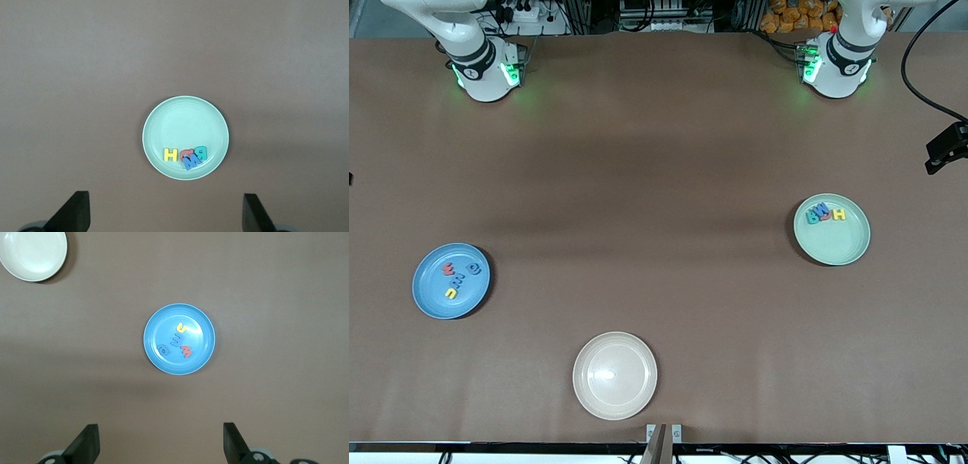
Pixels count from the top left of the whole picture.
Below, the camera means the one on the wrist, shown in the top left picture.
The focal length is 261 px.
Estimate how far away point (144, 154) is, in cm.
63.1
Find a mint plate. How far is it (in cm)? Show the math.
Pixel: (181, 119)
Opposite edges: (142, 138), (229, 138)
Size in the image = 229 - 142 = 87 px
True size ≈ 20.1 cm
Distance = focal length * true size / size in the image = 261 * 20.1 / 87 = 60.3 cm
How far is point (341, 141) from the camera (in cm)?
63.1
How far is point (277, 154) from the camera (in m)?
0.633
